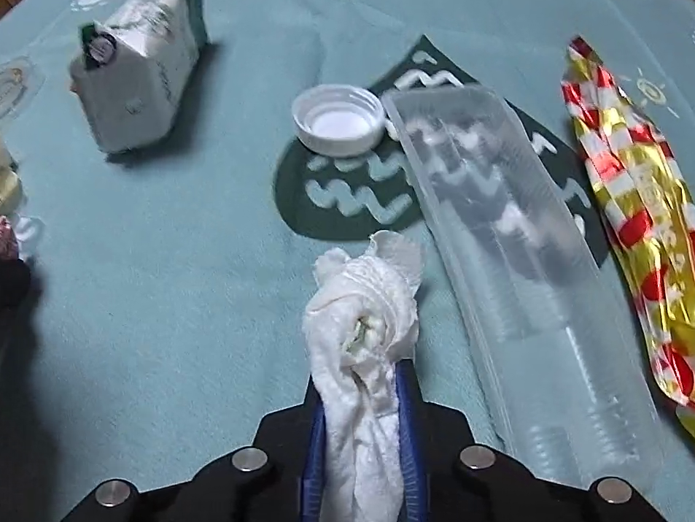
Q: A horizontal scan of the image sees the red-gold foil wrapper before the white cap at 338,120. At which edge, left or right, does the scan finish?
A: left
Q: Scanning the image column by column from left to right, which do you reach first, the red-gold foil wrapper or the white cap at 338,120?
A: the white cap
